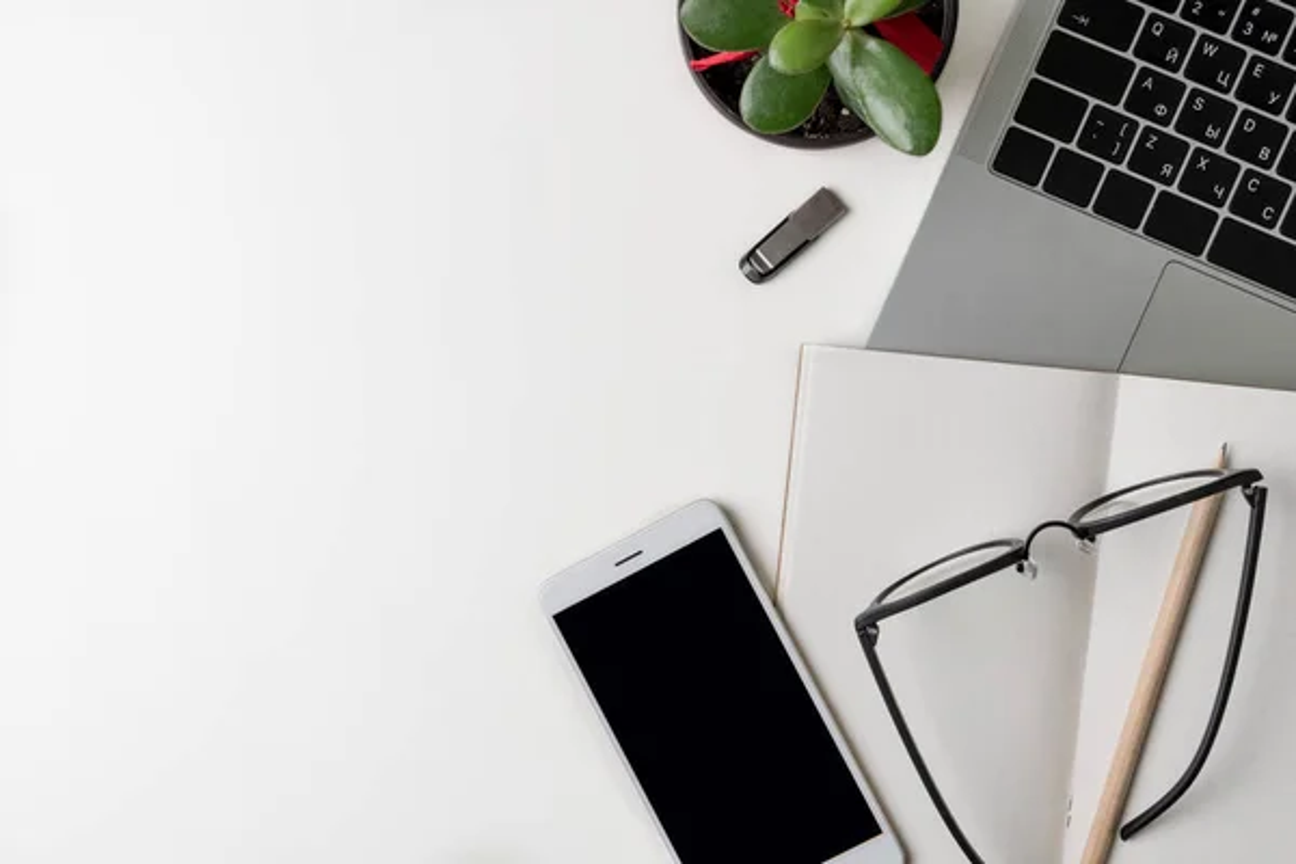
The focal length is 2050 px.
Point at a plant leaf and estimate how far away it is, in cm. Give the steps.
Pixel: (886, 91)
Edge pixels: (843, 39), (934, 145)
Size in the image = sqrt((934 - 843)^2 + (145 - 39)^2) = 140 px
Real size: about 4.5 cm
Depth = focal length * real size / size in the image = 2050 * 4.5 / 140 = 65.9 cm
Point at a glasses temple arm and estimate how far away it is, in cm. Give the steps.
Pixel: (1225, 677)
Edge pixels: (1130, 837), (1264, 491)
Size in the image = sqrt((1264 - 1130)^2 + (837 - 491)^2) = 371 px
Real size: about 12.8 cm
Depth = focal length * real size / size in the image = 2050 * 12.8 / 371 = 70.7 cm
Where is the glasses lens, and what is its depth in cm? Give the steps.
Pixel: (1143, 497)
Edge pixels: (1076, 519), (1221, 474)
Size in the image = sqrt((1221 - 1076)^2 + (519 - 474)^2) = 152 px
Real size: about 5.4 cm
Depth = focal length * real size / size in the image = 2050 * 5.4 / 152 = 72.8 cm
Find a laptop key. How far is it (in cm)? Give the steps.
Pixel: (1085, 68)
Edge pixels: (1044, 50), (1128, 83)
Size in the image = sqrt((1128 - 1044)^2 + (83 - 50)^2) = 90 px
Real size: about 3.1 cm
Depth = focal length * real size / size in the image = 2050 * 3.1 / 90 = 70.6 cm
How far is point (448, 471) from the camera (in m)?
0.768
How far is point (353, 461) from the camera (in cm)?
77.1
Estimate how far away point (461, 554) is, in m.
0.770
